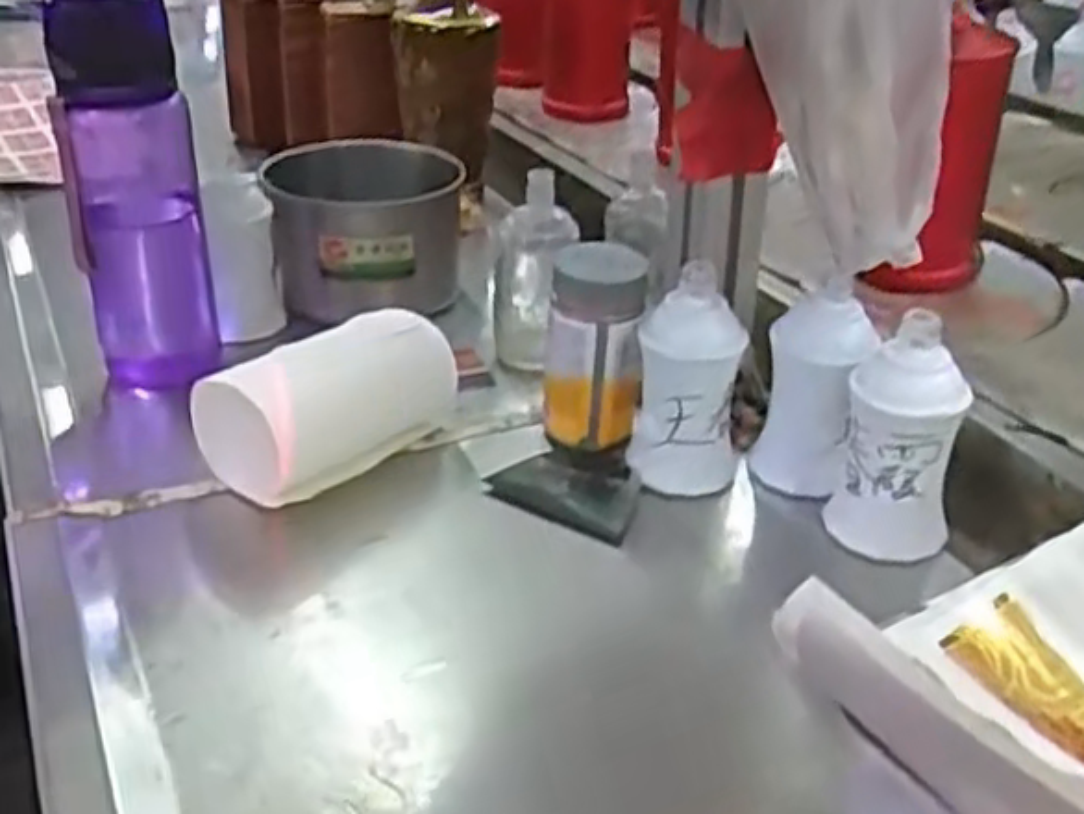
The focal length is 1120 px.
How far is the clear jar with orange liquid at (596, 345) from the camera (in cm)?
62.5
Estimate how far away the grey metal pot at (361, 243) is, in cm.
79.6
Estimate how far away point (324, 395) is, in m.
0.583
